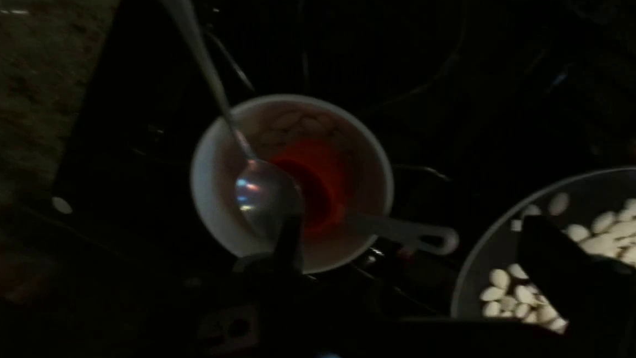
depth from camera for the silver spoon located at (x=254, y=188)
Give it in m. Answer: 0.245
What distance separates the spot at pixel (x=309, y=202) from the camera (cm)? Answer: 24.6
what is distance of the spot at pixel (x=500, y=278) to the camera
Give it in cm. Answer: 30.7
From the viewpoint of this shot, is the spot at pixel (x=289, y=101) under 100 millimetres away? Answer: No
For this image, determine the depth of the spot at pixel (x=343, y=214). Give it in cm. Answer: 23.9
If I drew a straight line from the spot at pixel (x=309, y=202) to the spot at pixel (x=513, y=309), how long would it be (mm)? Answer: 197
